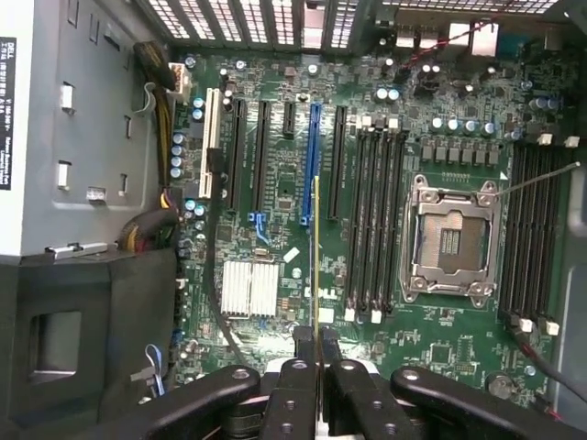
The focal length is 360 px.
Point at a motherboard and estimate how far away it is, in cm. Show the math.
Pixel: (370, 167)
Edge pixels: (184, 202), (564, 227)
Span in pixels = √((564 − 184)² + (227 − 202)²) = 381 px
Real span ≈ 30.4 cm
Depth = focal length × real span ÷ span in pixels = 360 × 30.4 ÷ 381 = 28.7 cm
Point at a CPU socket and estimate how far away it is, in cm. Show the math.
Pixel: (451, 225)
Edge pixels: (446, 295), (455, 189)
Span in pixels = √((455 − 446)² + (295 − 189)²) = 106 px
Real span ≈ 8.3 cm
Depth = focal length × real span ÷ span in pixels = 360 × 8.3 ÷ 106 = 28.2 cm
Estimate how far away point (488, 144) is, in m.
0.284
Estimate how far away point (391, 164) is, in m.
0.288
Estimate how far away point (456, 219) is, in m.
0.285
